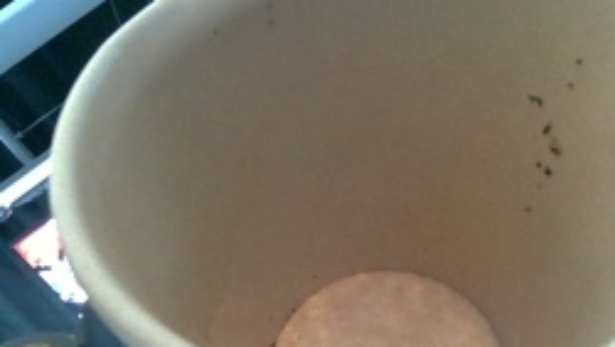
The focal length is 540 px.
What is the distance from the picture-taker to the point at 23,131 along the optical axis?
201.3 cm

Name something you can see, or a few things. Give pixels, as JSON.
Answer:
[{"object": "cup", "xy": [397, 215]}]

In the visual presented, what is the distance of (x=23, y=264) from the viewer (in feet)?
6.992

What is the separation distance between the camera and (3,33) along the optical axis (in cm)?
165.4

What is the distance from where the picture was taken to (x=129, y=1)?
6.393 feet
